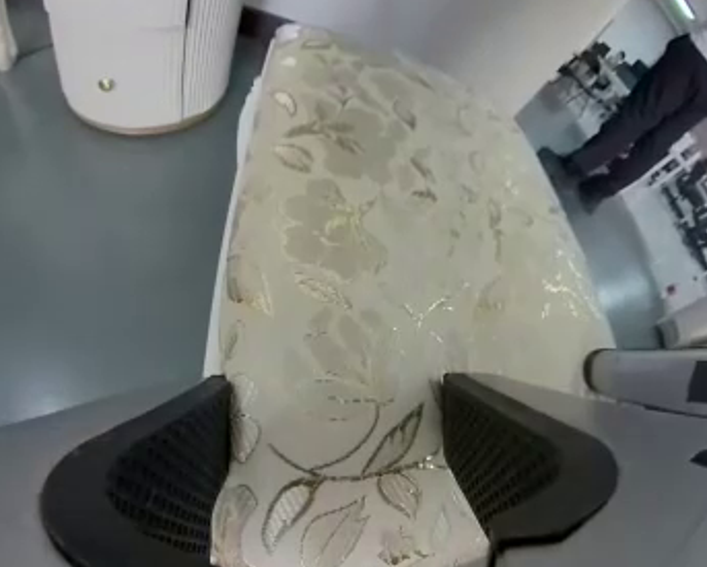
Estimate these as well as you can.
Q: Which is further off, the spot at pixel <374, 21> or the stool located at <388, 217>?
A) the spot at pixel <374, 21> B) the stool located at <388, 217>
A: A)
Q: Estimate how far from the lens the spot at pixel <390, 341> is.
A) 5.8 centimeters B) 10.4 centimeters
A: B)
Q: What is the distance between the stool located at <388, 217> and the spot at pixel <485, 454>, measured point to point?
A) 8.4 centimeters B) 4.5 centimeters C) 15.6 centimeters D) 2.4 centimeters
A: A)
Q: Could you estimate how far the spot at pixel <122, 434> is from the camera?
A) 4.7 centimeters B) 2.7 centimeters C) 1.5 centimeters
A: A)
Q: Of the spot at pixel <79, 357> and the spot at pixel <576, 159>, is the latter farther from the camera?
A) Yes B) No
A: A)
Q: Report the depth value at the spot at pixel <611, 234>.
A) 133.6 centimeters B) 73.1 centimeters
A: A)
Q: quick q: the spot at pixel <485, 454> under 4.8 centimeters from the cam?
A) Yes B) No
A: B)
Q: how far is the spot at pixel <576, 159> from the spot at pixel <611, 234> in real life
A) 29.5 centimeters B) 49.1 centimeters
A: B)
